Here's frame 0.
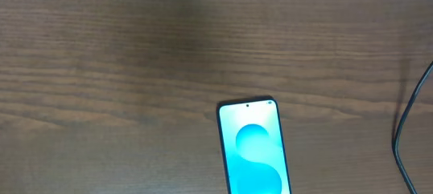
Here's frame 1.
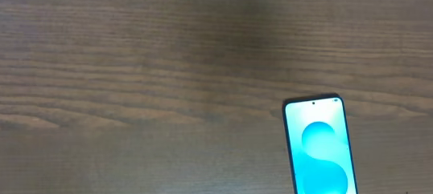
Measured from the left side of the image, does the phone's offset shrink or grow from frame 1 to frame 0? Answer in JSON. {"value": "shrink"}
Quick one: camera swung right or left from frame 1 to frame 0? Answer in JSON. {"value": "right"}
